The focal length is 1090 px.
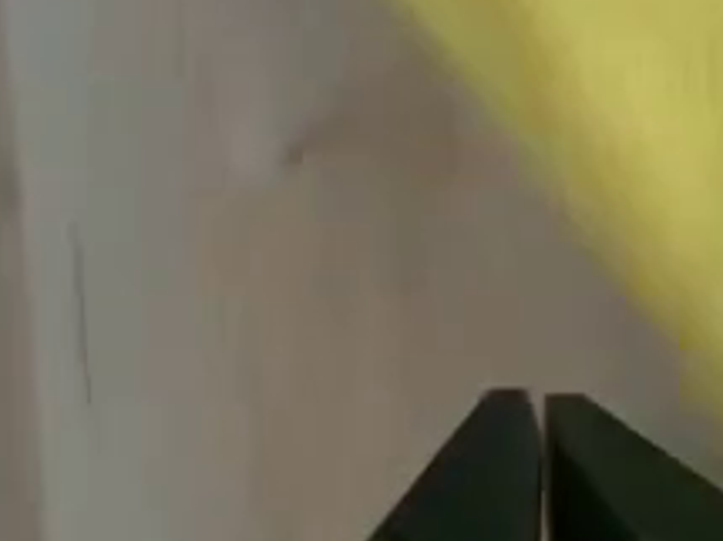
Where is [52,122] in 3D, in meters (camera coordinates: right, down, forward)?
(-0.059, -0.029, 0.216)

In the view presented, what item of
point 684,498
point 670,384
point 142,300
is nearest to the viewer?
point 684,498

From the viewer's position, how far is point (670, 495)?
0.260ft

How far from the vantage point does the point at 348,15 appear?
188 millimetres

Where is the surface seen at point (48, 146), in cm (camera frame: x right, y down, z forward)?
(-5.9, -2.4, 21.5)

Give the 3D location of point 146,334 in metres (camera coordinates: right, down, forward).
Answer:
(-0.036, 0.011, 0.192)

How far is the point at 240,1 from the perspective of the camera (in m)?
0.20

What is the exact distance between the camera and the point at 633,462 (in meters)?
0.09

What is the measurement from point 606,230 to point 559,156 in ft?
0.04

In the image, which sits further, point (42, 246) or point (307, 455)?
point (42, 246)

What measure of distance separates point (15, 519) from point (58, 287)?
0.136 feet

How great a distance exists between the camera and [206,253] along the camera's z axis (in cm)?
19.0

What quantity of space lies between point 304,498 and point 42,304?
6.7 cm

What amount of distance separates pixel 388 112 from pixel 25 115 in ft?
0.27

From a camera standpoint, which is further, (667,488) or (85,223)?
(85,223)

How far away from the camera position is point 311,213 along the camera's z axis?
182 millimetres

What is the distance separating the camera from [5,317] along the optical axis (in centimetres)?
21.0

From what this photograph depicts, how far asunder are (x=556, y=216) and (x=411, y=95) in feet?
0.11

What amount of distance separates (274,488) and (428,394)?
3.0 centimetres

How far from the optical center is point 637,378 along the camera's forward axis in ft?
0.49

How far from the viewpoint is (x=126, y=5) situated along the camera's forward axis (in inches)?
8.42

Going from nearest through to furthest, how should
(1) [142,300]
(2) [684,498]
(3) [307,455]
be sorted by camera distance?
1. (2) [684,498]
2. (3) [307,455]
3. (1) [142,300]
